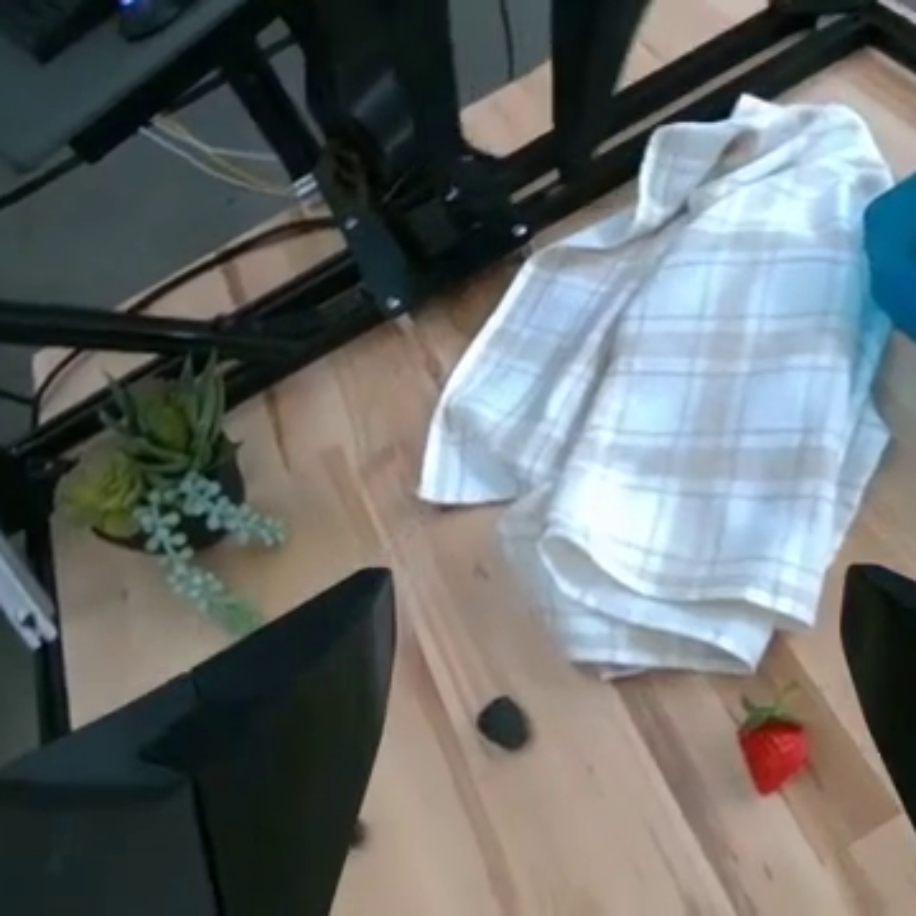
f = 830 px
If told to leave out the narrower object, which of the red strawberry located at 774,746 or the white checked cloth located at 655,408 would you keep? The white checked cloth
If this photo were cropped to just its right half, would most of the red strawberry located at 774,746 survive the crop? Yes
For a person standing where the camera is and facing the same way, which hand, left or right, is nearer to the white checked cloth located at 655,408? Right
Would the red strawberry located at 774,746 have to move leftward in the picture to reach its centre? Yes
